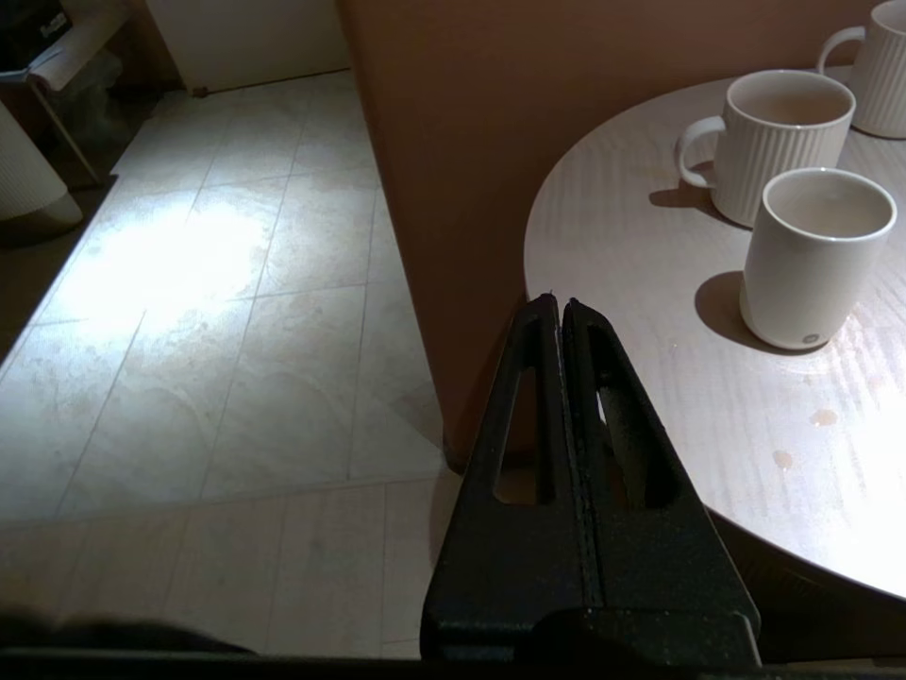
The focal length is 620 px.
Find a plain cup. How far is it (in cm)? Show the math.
Position in the image: (829, 213)
Edges: (765, 341), (846, 171)
Size in pixels = sqrt((846 - 765)**2 + (341 - 171)**2) = 188 px
Physical size ~ 11.8 cm
Distance from the camera = focal length * physical size / size in pixels = 620 * 11.8 / 188 = 38.9 cm
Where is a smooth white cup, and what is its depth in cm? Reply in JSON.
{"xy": [779, 128], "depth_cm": 44.1}
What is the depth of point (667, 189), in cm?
55.3
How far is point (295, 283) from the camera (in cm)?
163.6
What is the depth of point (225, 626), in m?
1.052
